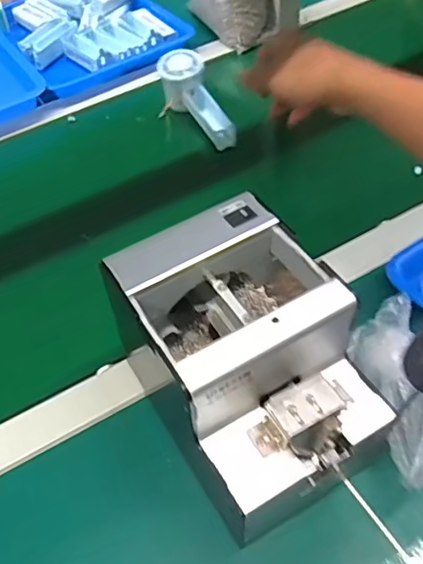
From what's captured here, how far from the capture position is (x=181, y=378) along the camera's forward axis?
12.31 inches

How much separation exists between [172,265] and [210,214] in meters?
0.050

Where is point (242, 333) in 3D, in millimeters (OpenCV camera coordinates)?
(18, 32, 331)

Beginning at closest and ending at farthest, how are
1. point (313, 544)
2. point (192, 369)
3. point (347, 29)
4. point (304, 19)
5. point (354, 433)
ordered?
point (192, 369) → point (354, 433) → point (313, 544) → point (304, 19) → point (347, 29)

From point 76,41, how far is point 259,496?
0.745m

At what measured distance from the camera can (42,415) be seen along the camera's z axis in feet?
1.577

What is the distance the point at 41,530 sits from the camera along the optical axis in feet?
1.475

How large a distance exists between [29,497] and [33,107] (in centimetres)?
54.1

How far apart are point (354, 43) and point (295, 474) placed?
136.9 cm

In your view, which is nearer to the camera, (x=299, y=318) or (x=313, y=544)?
(x=299, y=318)

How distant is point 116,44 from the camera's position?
32.23 inches

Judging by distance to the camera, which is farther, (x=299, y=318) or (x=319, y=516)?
(x=319, y=516)

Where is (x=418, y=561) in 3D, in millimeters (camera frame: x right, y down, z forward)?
(142, 193, 377)

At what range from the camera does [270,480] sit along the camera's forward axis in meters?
0.340

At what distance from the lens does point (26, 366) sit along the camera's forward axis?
3.840 ft

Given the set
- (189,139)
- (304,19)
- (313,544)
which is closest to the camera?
(313,544)

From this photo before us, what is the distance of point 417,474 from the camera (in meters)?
0.363

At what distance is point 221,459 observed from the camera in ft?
1.144

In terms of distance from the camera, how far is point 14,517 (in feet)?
1.476

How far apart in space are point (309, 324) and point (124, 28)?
694 millimetres

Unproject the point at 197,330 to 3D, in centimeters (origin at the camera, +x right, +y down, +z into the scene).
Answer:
(-1.2, 4.0, 44.3)

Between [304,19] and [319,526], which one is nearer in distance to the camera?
[319,526]

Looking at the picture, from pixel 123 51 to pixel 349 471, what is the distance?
0.660m
